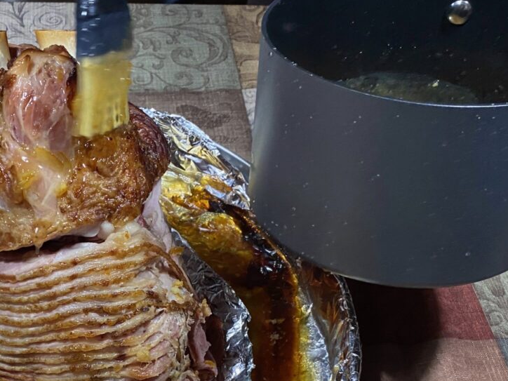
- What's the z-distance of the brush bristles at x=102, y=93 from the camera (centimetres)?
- ~53 cm.
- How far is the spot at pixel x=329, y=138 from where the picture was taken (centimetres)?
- ~54 cm.
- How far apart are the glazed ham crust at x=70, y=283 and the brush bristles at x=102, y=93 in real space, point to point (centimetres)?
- ~10 cm.
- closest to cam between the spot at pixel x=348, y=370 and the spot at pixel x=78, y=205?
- The spot at pixel x=78, y=205.
